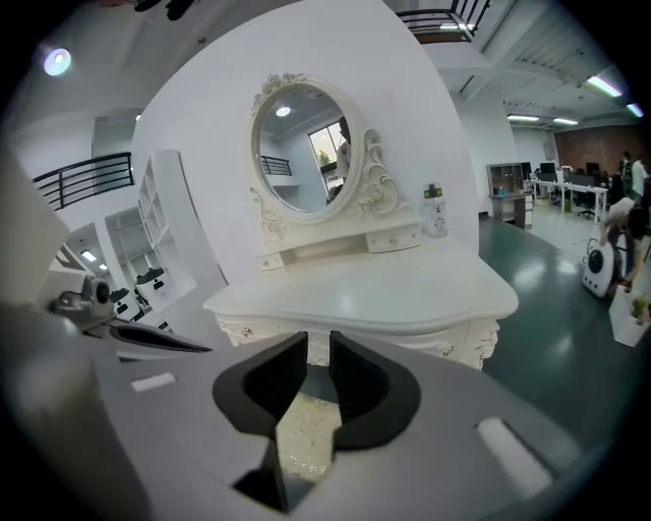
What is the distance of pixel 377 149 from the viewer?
0.456 m

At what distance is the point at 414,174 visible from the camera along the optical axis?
45.1 cm

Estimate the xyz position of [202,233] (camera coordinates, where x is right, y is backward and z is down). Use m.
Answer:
(-1.004, -1.083, -0.208)

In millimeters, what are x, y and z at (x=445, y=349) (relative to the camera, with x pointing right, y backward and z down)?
(222, -214, 167)

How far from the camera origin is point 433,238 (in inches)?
17.98

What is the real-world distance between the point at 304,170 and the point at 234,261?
812mm

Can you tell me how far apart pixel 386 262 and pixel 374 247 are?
0.081 m

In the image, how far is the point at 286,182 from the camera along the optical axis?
26.58 inches

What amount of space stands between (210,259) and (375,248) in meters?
1.278

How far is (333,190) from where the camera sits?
23.88 inches

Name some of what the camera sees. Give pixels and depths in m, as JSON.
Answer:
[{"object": "small bottle", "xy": [434, 209], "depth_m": 0.420}]

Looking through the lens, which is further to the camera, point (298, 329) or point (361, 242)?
point (361, 242)

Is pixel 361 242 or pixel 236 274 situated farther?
pixel 236 274

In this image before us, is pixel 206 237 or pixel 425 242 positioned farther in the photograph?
pixel 206 237

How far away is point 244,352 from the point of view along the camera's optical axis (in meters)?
0.061

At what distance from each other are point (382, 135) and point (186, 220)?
1401mm

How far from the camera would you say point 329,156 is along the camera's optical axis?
1.822 feet

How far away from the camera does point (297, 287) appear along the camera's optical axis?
46.2 centimetres
